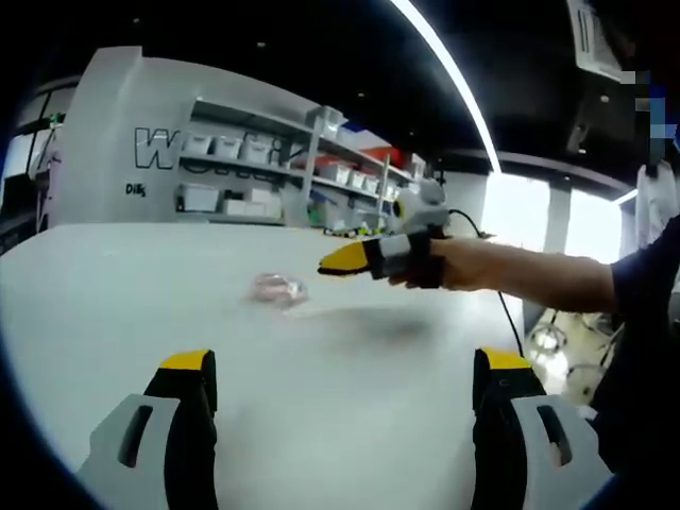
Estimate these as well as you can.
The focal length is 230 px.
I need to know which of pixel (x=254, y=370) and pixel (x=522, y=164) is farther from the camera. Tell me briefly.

Between pixel (x=254, y=370) and pixel (x=522, y=164), the greater distance from the camera belongs to pixel (x=522, y=164).

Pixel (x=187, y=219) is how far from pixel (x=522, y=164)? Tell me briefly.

The real-world distance between pixel (x=522, y=164) and pixel (x=187, y=219) is approximately 618.7 cm.

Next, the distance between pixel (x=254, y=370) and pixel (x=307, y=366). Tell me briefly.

In the real scene, pixel (x=254, y=370) and pixel (x=307, y=366) are separated by 4.7 cm, point to point.

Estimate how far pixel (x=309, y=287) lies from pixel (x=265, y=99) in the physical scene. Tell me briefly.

The actual distance between pixel (x=265, y=99) and pixel (x=309, y=287) is close to 308.4 cm.

